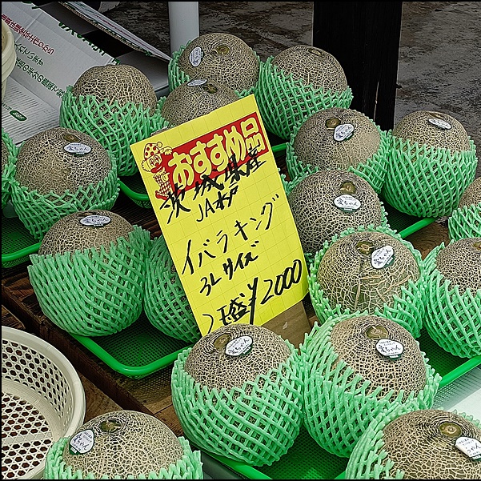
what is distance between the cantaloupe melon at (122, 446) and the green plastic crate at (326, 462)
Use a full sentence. As the crow flies, the cantaloupe melon at (122, 446) to the green plastic crate at (326, 462) is 0.29m.
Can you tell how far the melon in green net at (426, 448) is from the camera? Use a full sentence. The z-distance from the camera to the melon in green net at (426, 448) is 1.27m.
